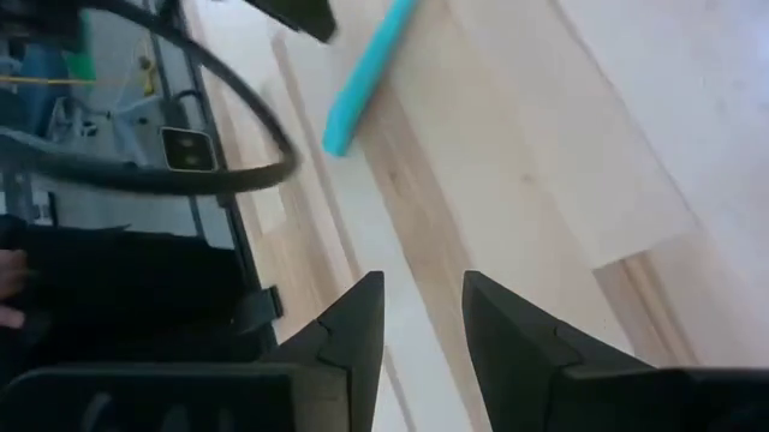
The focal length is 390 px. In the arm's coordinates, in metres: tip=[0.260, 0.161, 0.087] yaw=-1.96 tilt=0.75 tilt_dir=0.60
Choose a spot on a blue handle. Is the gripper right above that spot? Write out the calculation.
Blue handle: pixel (353, 96)
Spot straight below the gripper: (533, 261)
Offset right in the picture ~ -0.103 m
Offset up in the picture ~ 0.096 m
Picture right, in the arm's axes = (cos(yaw), sin(yaw)) = (cos(-1.96), sin(-1.96)) = (-0.379, -0.925)
Picture up, in the arm's axes = (-sin(yaw), cos(yaw)) = (0.925, -0.379)
Move = offset right * picture right + offset up * picture up = -0.103 * (-0.379, -0.925) + 0.096 * (0.925, -0.379) = (0.128, 0.059) m
New position = tip + move = (0.260, 0.161) + (0.128, 0.059) = (0.388, 0.220) m
Distance to move = sqrt(0.128**2 + 0.059**2) = 0.141 m
Lined up (within 0.02 m)? 0.141 >= 0.02, so no
